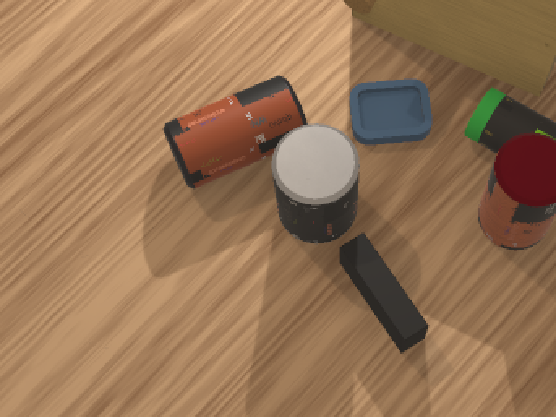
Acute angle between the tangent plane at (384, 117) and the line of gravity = 90 deg
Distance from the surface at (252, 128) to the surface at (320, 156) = 9.2 centimeters
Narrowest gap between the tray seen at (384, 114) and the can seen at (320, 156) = 4.0 centimeters
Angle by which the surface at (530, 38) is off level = 90 deg
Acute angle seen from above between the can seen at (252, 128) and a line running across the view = 24 deg
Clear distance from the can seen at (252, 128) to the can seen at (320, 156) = 1.9 centimeters
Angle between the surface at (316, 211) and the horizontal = 89 deg
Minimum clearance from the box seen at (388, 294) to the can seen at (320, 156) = 1.9 centimeters
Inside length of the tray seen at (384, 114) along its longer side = 6.0 centimeters
